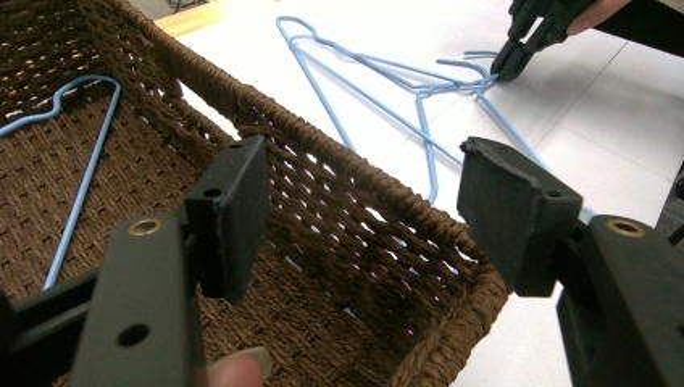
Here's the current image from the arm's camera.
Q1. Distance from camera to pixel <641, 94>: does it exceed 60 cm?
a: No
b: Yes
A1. a

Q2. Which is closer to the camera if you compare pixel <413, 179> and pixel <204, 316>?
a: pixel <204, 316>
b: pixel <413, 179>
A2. a

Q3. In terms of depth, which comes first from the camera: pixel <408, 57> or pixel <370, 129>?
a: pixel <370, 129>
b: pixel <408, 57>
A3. a

